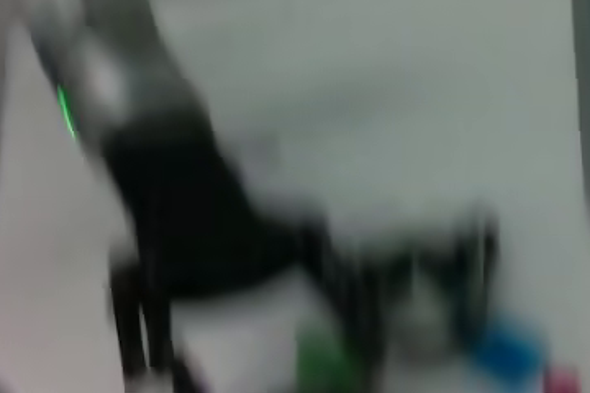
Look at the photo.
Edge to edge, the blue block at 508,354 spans 3.8 cm.
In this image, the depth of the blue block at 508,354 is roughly 51.8 cm.
